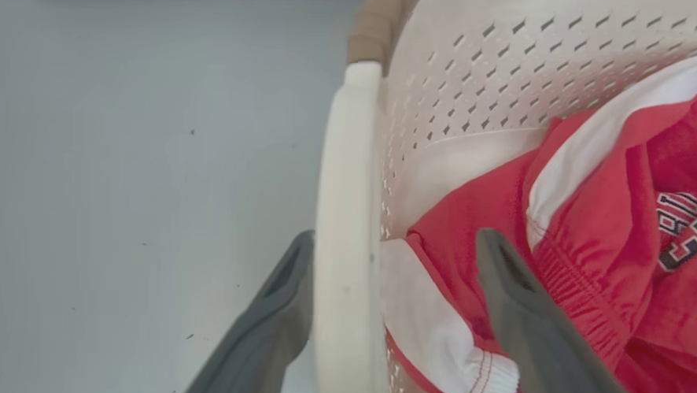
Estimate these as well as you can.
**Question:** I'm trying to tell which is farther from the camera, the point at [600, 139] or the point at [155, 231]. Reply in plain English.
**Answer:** In this photo, of the point at [600, 139] and the point at [155, 231], the more distant one is the point at [155, 231].

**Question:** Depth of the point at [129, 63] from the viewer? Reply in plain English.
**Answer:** The point at [129, 63] has a depth from the camera of 25.0 centimeters.

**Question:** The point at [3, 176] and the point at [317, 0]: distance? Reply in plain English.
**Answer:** Between the point at [3, 176] and the point at [317, 0], the distance is 20.9 centimeters.

